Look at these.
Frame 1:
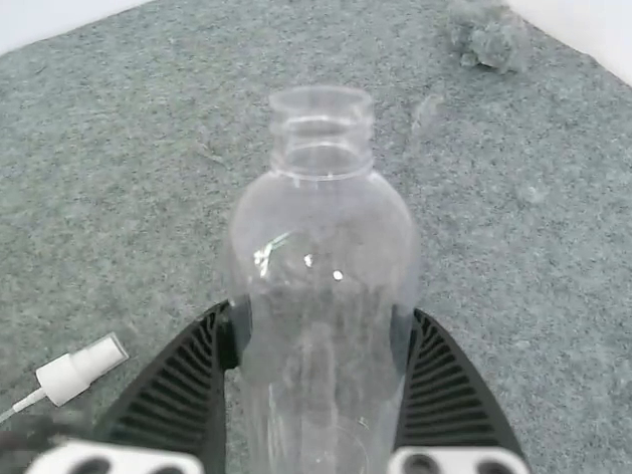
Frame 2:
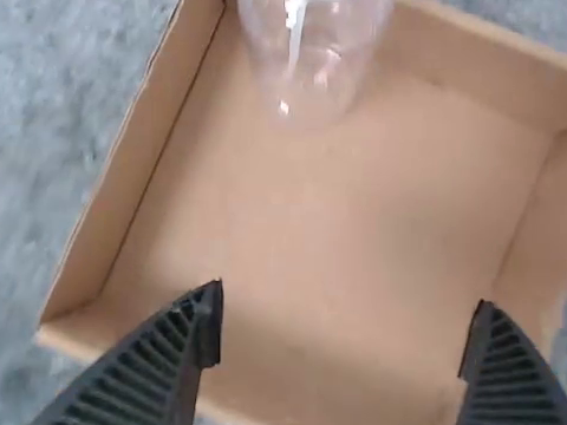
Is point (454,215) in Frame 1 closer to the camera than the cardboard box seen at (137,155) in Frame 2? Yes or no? No
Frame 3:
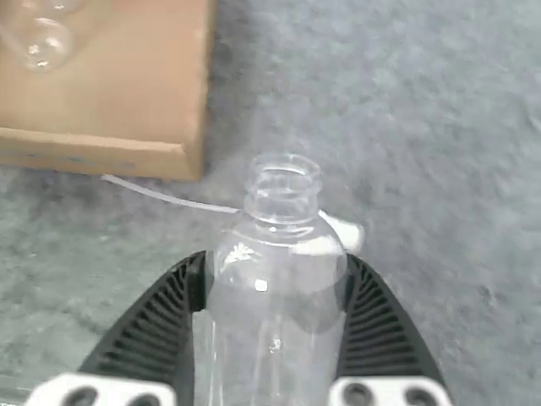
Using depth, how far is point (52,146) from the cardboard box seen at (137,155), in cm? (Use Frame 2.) About 5.1cm
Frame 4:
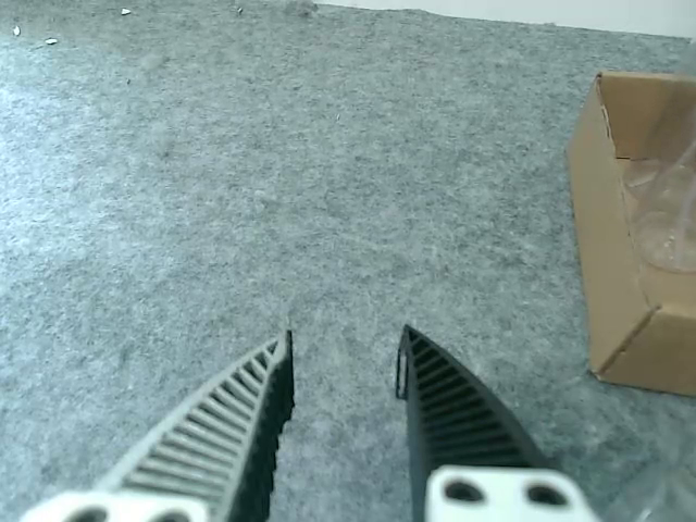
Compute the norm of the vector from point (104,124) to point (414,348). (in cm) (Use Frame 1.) About 34.5cm
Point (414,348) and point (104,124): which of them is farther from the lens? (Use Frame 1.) Point (104,124)
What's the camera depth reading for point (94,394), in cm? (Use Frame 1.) About 25.7cm
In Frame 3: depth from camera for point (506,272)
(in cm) About 23.8cm
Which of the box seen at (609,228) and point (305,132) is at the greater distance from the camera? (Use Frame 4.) Point (305,132)
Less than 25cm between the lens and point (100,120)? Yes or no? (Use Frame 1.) No
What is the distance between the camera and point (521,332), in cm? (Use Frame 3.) About 23.1cm
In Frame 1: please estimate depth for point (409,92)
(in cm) About 38.9cm
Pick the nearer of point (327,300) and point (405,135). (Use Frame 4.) Point (327,300)
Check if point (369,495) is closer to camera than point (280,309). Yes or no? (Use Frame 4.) Yes
